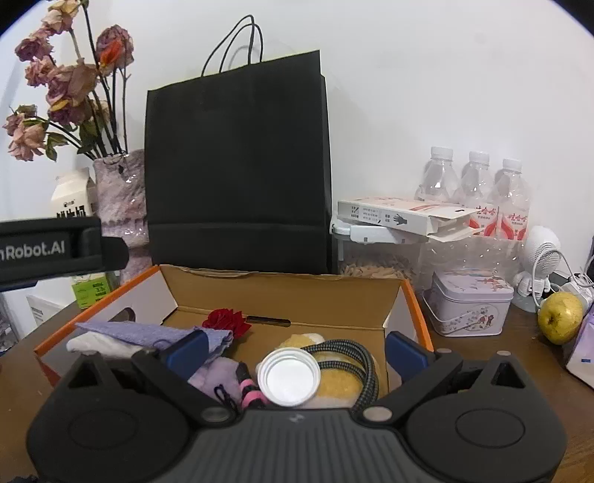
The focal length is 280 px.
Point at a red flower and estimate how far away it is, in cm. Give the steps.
Position in the image: (221, 319)
Opposite edges: (209, 314), (248, 329)
Apparent size = √((248 − 209)² + (329 − 314)²) = 42 px
Actual size ≈ 4.7 cm
Depth = focal length × actual size / apparent size = 280 × 4.7 / 42 = 31.3 cm
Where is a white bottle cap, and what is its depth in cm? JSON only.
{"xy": [289, 374], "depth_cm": 16.9}
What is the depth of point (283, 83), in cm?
25.1
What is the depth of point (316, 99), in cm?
24.7
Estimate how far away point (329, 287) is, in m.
0.312
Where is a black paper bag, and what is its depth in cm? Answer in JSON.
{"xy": [238, 145], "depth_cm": 29.1}
